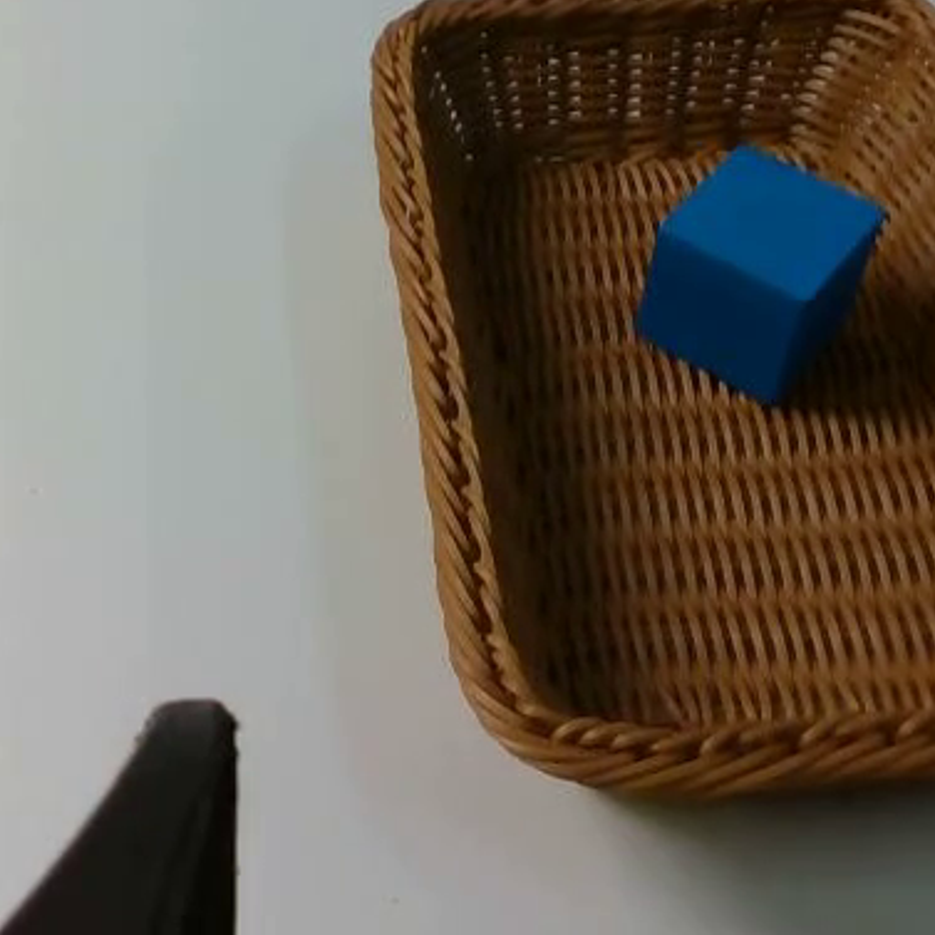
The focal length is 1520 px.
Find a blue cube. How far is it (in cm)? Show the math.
Location: (755, 271)
Opposite edges: (703, 368), (801, 172)
Size in pixels = √((801 - 703)² + (368 - 172)²) = 219 px
Physical size ≈ 6.8 cm
Distance from the camera = focal length × physical size / size in pixels = 1520 × 6.8 / 219 = 47.2 cm
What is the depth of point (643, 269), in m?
0.540
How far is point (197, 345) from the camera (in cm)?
53.2
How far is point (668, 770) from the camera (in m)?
0.362
